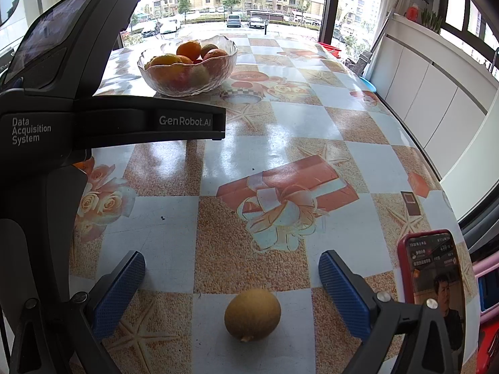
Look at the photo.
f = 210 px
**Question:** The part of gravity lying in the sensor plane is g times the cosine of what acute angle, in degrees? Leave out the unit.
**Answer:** 54

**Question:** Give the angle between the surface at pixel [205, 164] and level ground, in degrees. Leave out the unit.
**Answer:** 0

